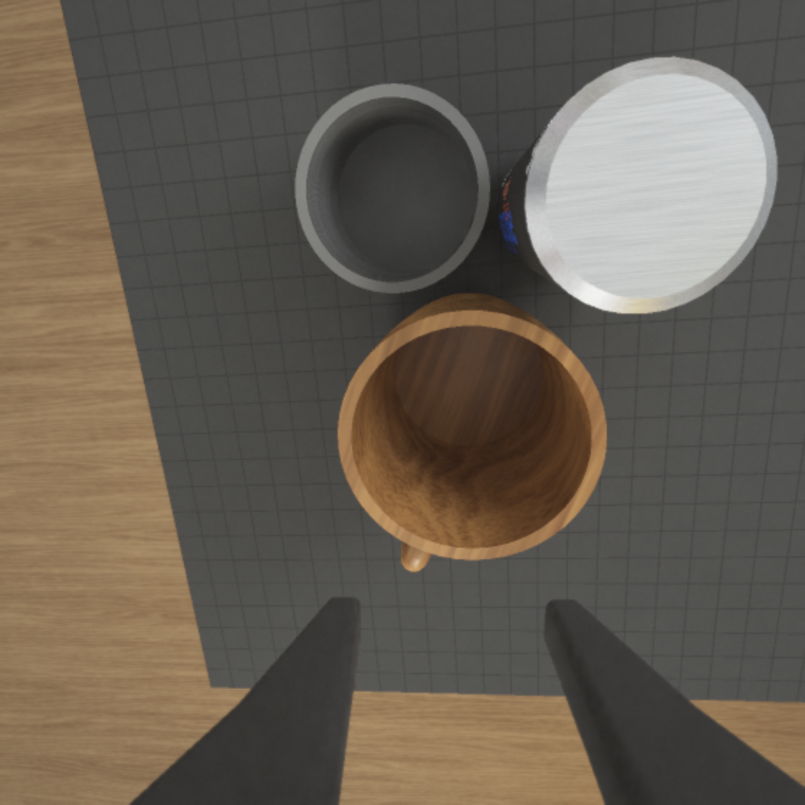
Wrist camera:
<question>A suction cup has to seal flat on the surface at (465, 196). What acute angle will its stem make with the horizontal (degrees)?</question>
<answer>90</answer>
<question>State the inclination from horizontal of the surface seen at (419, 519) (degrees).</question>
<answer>89</answer>
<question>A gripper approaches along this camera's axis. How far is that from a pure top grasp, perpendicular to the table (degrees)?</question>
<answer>19</answer>
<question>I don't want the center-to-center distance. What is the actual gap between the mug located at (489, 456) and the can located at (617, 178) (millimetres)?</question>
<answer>13</answer>
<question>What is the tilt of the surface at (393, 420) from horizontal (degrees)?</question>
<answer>86</answer>
